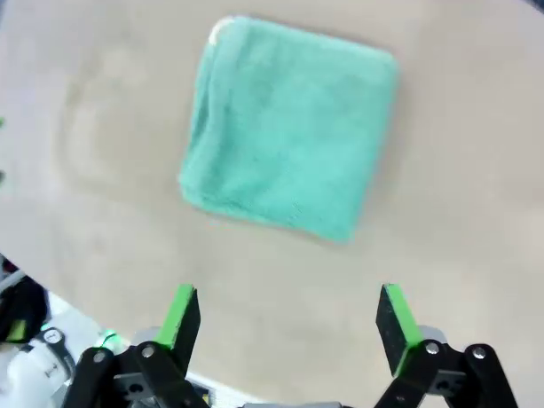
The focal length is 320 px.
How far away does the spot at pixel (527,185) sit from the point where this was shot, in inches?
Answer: Around 10.1 inches.
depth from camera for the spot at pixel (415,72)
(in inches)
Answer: Around 10.1 inches.
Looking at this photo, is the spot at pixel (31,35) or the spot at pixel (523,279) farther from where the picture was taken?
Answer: The spot at pixel (31,35).
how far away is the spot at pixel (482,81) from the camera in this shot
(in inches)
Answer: Around 9.5 inches.
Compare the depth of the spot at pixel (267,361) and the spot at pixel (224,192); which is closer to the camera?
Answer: The spot at pixel (224,192).
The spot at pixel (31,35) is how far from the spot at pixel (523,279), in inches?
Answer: Around 28.6 inches.
